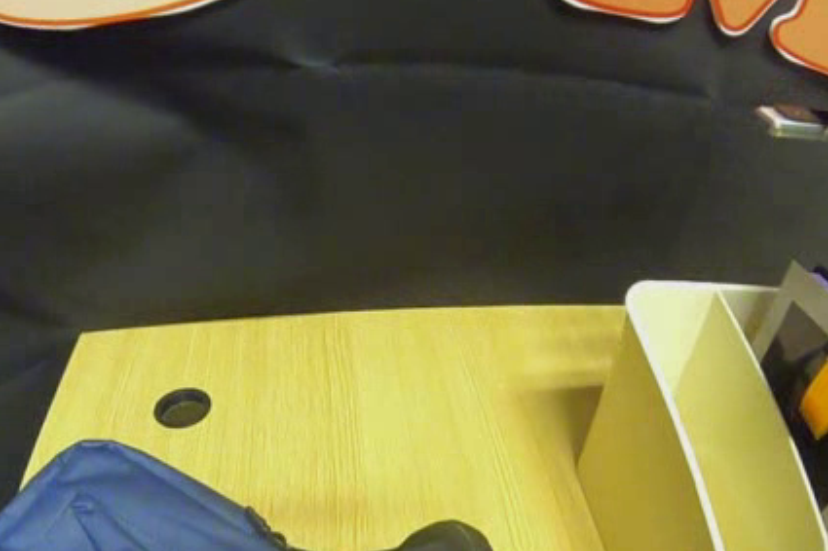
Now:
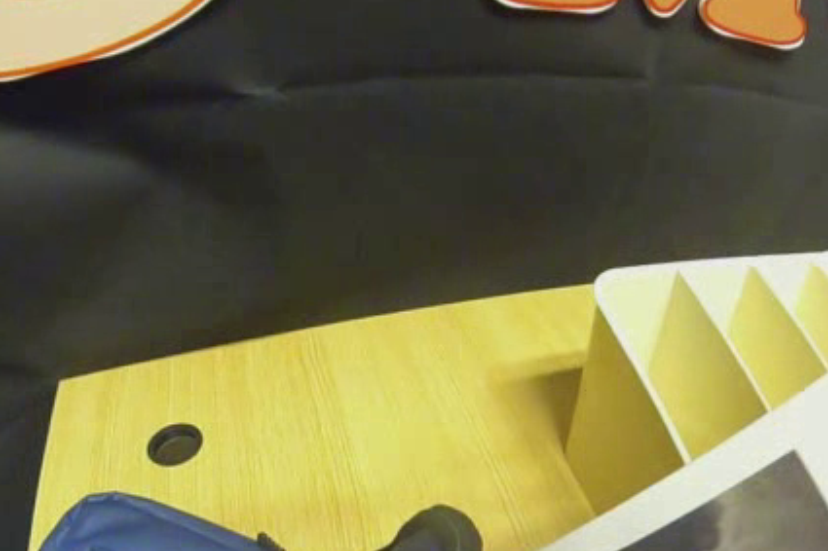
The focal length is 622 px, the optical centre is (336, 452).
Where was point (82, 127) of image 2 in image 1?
[135, 82]
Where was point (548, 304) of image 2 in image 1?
[579, 318]
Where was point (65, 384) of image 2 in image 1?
[86, 337]
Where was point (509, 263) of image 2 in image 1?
[547, 268]
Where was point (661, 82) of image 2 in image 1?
[722, 102]
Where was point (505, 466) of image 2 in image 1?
[514, 473]
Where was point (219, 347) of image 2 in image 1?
[243, 319]
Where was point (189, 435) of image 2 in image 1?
[199, 400]
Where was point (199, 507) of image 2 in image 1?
[195, 471]
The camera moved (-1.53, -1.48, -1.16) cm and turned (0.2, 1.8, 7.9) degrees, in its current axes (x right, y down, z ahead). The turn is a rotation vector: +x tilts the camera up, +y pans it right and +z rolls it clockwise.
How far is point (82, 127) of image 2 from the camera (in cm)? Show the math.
Match in image 1: (135, 82)
Lens distortion: too large to triangulate
Depth ≈ 40.7 cm
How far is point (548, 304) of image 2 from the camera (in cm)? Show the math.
Match in image 1: (579, 318)
Lens distortion: too large to triangulate
Depth ≈ 69.5 cm
